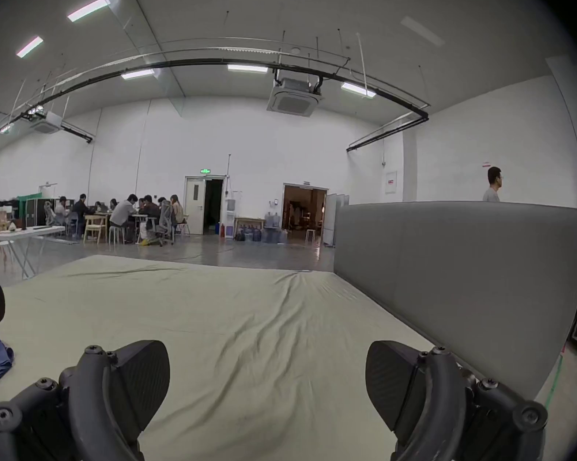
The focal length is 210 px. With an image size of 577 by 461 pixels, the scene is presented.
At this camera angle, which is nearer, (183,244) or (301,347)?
(301,347)

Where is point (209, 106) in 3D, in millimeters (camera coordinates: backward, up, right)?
(-6507, 4695, -2788)

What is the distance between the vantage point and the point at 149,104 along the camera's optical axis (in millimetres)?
5887

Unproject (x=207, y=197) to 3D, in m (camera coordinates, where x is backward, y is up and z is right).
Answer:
(-7.182, 1.266, -2.932)

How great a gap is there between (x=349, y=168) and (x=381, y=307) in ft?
25.663

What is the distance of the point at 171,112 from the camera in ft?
20.251

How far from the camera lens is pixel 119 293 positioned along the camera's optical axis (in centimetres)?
69.2

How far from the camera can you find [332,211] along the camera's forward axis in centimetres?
707.2

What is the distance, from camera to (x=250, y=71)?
520.2cm

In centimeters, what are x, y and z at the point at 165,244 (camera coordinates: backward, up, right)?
(-460.9, -31.8, -307.9)

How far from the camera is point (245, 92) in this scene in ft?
21.143

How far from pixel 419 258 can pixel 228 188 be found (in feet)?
22.745

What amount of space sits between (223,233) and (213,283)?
20.166 ft

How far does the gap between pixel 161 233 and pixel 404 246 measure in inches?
205.47

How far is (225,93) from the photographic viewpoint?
6.412 meters

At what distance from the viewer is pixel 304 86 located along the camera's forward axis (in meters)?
3.523

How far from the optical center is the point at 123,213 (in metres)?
3.868

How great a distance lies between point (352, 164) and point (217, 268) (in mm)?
7877

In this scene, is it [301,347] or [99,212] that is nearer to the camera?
[301,347]

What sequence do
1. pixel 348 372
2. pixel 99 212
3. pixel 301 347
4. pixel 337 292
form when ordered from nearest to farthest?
pixel 348 372
pixel 301 347
pixel 337 292
pixel 99 212

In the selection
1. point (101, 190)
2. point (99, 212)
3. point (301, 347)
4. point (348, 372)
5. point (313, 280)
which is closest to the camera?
point (348, 372)

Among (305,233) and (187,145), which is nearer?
(187,145)

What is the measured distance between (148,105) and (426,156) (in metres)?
10.831
